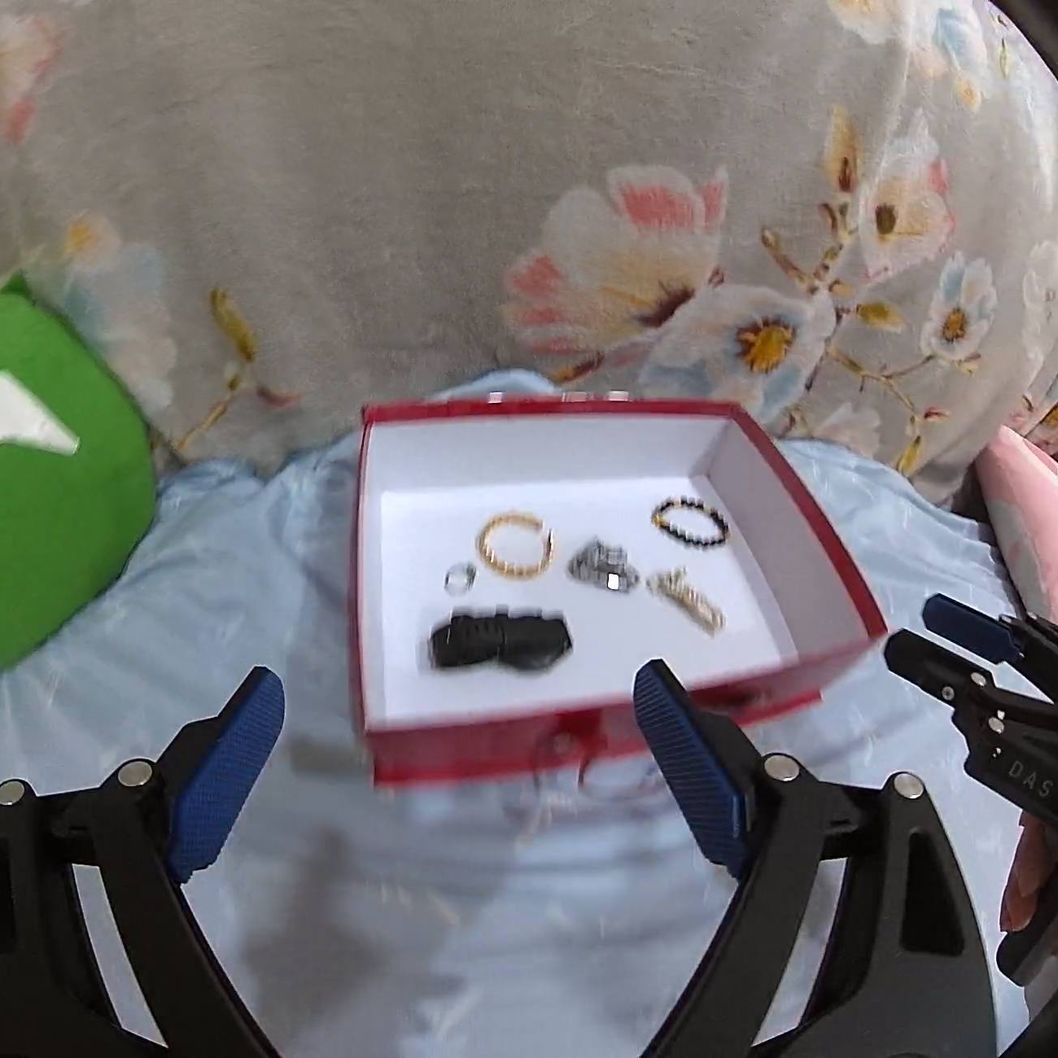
Give the true size of the black watch along its longest axis. Report lengths in millimetres. about 93 mm
So how far away from us is the black watch in this picture, in millimetres? about 308 mm
Measure the width of the black watch from the image. Report lengths in millimetres. about 37 mm
Please report the distance between the lens and the grey floral blanket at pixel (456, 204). Report lengths in millimetres. about 297 mm
